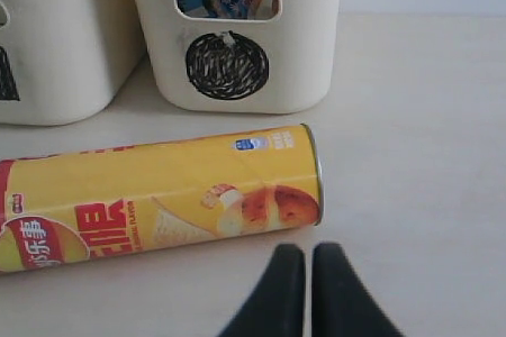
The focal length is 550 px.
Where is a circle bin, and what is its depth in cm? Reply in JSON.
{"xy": [289, 47], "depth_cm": 43.7}
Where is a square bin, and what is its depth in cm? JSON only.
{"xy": [52, 42], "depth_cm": 41.6}
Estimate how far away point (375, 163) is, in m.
0.43
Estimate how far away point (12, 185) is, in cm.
30.9
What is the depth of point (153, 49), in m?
0.46
